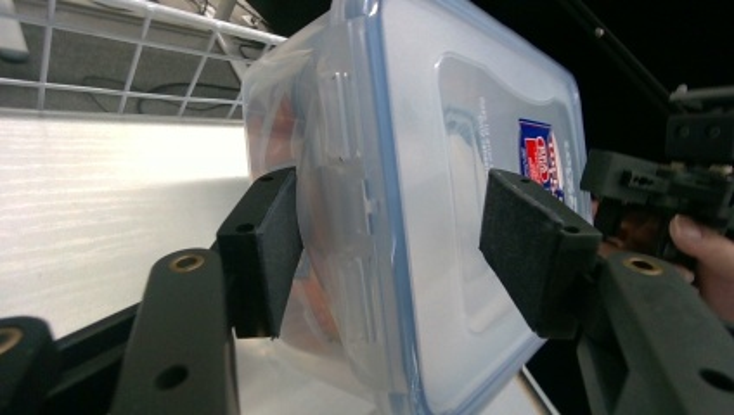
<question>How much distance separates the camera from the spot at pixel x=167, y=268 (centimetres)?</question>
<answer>7 cm</answer>
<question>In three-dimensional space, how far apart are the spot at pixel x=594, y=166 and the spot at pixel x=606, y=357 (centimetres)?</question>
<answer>17 cm</answer>
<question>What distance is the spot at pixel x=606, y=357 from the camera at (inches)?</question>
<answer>3 in</answer>
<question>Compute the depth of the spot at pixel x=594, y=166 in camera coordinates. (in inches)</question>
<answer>8 in</answer>
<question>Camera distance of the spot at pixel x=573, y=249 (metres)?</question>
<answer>0.07 m</answer>
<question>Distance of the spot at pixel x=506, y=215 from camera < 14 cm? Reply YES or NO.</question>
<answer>YES</answer>
